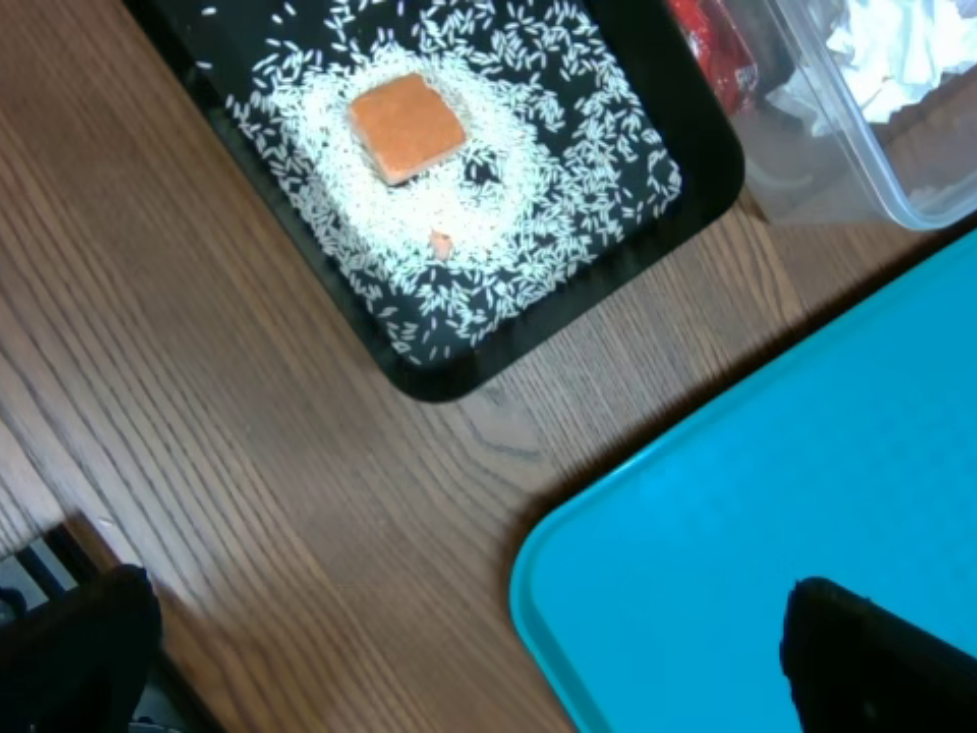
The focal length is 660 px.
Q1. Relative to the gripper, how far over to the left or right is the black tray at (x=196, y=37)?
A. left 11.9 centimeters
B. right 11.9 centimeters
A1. A

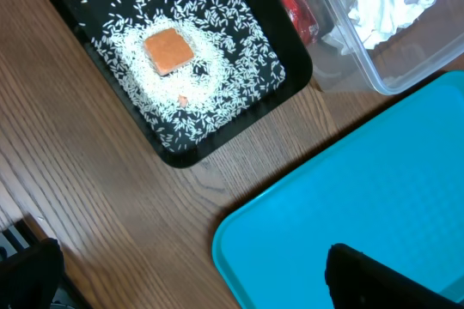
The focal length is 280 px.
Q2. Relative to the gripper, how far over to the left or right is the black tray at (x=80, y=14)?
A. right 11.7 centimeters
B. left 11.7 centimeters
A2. B

